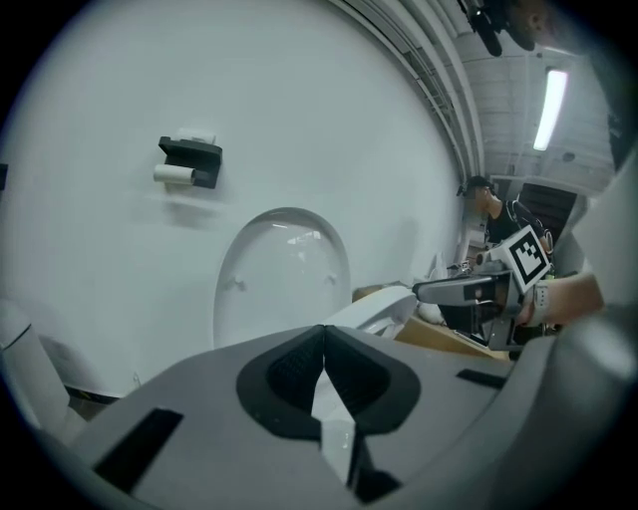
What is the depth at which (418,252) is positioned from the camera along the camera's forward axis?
133.6 cm

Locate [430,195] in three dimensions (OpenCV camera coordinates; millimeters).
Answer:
(1116, -603, 1292)

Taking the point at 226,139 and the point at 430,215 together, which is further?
the point at 430,215

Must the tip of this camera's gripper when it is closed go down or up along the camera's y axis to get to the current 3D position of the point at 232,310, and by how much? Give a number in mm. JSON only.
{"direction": "down", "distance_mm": 62}

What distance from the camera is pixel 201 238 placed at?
1.261 feet

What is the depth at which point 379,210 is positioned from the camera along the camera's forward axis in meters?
0.831

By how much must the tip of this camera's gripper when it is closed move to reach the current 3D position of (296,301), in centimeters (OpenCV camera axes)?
(-7.1, 6.7, 26.3)

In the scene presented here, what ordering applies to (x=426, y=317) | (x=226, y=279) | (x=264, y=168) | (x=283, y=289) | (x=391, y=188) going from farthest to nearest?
(x=391, y=188)
(x=426, y=317)
(x=264, y=168)
(x=283, y=289)
(x=226, y=279)

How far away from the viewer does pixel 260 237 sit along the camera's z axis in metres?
0.309

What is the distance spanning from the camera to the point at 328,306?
435mm

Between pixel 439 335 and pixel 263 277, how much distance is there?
0.677 m

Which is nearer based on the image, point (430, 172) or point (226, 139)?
point (226, 139)

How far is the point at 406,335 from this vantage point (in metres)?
0.577

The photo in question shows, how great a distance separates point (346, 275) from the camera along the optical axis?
0.436 meters

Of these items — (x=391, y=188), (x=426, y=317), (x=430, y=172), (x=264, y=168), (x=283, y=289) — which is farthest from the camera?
(x=430, y=172)

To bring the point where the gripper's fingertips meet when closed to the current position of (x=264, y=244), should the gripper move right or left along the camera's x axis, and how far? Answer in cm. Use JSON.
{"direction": "left", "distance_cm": 13.1}

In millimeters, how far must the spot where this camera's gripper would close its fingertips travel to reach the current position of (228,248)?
223

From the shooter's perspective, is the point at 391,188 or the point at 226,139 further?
the point at 391,188

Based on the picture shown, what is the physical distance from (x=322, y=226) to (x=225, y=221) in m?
0.302

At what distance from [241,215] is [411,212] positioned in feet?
3.892

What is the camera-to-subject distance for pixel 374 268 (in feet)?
3.029

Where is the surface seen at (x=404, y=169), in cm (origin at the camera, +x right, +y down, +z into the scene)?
(59.3, -60.5, 91.5)

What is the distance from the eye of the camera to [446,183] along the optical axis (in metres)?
1.609

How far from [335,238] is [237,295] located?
281 millimetres

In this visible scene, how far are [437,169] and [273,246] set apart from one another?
1.984m

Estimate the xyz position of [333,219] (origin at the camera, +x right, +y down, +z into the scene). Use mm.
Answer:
(54, -154, 653)

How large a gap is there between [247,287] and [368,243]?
0.695 meters
